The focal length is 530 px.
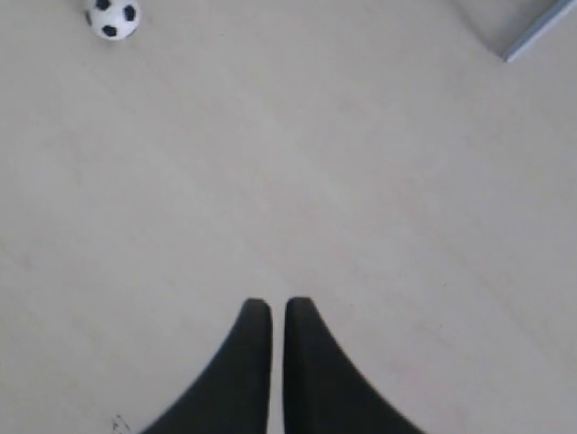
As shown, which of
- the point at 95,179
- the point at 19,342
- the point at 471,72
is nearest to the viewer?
the point at 19,342

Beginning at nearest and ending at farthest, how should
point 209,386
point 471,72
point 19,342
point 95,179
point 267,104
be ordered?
point 209,386 < point 19,342 < point 95,179 < point 267,104 < point 471,72

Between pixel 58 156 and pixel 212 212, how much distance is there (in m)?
0.108

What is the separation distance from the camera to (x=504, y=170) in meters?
0.385

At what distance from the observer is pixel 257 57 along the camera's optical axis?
38.0 centimetres

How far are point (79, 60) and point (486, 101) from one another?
0.295 m

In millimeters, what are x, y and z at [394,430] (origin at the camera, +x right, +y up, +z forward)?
(14, -27, 70)

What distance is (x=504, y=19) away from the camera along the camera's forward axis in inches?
16.16

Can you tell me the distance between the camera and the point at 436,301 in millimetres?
360

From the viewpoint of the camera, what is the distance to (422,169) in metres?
0.378

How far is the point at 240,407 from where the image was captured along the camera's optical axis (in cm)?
7.5

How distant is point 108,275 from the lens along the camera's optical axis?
33.9 cm

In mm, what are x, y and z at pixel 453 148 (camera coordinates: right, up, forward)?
(120, 50, 384)

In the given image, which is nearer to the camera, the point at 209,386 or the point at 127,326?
the point at 209,386

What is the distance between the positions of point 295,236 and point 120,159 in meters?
0.129

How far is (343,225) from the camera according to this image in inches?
14.29

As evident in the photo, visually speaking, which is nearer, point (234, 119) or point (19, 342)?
point (19, 342)

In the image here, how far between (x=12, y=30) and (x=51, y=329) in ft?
0.678

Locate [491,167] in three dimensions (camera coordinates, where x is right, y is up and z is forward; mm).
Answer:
(147, 36, 384)

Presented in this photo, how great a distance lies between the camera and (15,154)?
347 mm

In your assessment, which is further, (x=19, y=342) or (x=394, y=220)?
(x=394, y=220)

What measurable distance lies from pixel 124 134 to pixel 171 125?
3.2 cm

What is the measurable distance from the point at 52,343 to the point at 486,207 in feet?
0.987
